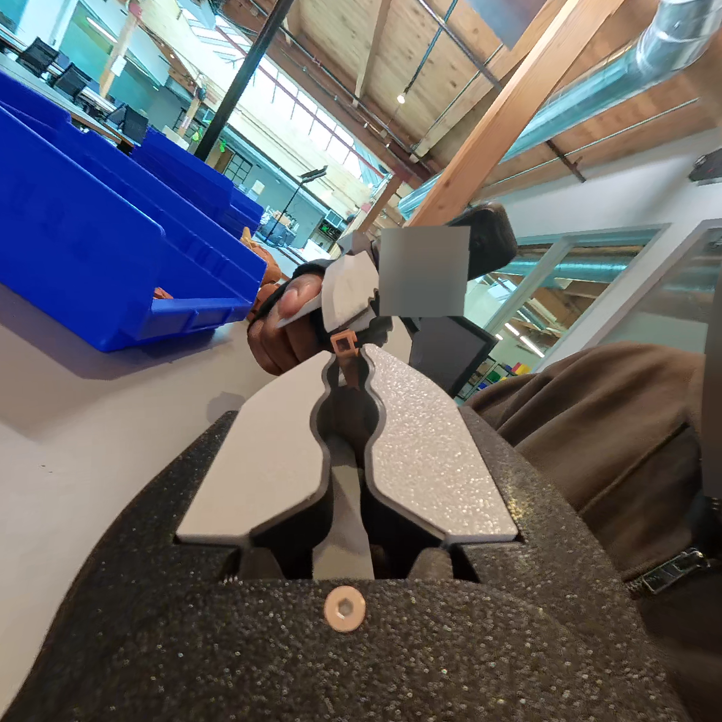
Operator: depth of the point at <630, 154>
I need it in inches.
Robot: 119.5
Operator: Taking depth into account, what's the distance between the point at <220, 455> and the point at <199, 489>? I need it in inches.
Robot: 0.4
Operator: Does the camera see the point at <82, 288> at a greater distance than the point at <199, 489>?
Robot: yes
